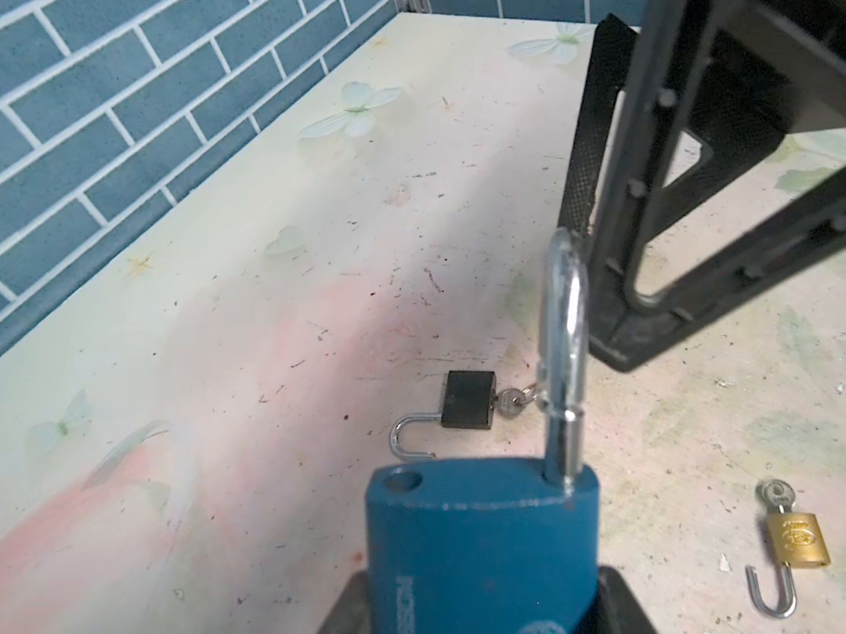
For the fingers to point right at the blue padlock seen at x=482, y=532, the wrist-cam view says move up.
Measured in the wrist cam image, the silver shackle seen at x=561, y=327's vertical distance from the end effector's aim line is 4.4 cm up.
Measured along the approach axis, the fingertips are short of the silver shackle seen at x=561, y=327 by 1.2 cm.
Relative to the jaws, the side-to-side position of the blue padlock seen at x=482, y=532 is 0.1 cm right.
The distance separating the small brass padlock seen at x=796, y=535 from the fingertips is 20.9 cm.
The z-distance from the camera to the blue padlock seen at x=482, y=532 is 7.9 cm.
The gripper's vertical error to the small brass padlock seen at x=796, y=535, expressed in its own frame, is 11.2 cm down.
